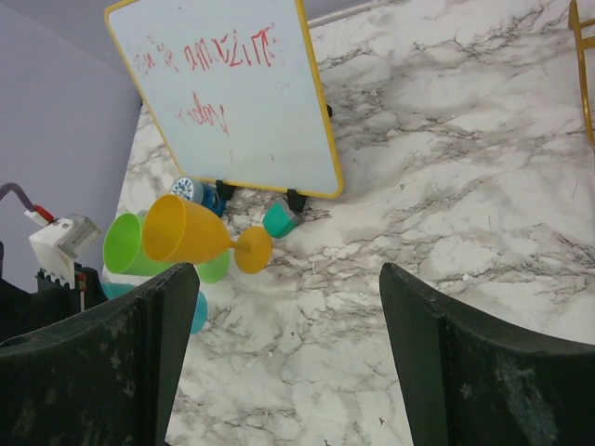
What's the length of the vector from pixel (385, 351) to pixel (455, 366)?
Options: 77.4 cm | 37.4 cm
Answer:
37.4 cm
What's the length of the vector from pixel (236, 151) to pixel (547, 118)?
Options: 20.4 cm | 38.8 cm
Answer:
38.8 cm
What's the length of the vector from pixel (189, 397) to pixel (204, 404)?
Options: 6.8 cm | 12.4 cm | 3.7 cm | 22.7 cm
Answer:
3.7 cm
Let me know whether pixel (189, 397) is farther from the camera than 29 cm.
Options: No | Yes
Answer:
Yes
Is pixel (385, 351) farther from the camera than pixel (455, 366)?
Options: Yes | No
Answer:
Yes
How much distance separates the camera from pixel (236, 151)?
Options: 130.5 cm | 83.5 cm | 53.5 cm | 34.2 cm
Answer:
53.5 cm
